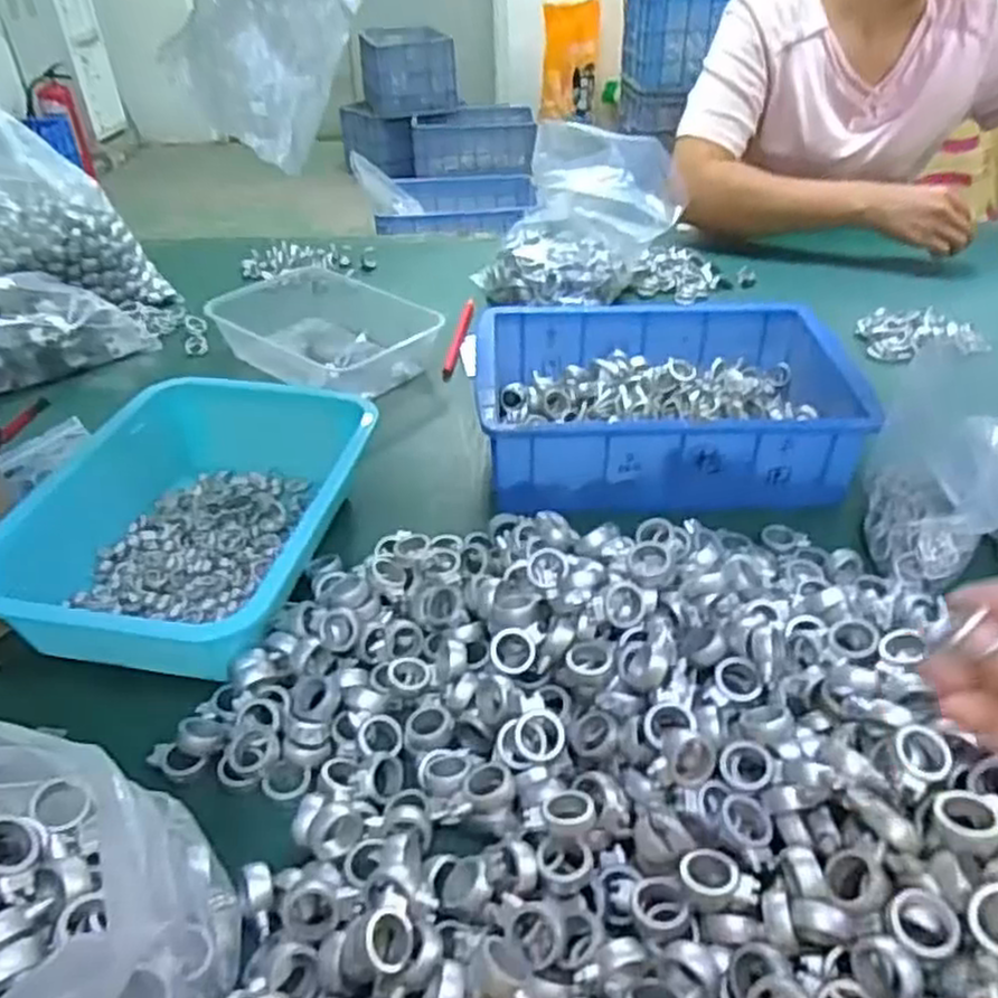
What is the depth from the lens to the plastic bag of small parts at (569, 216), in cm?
93.4
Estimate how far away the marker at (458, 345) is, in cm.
89.4
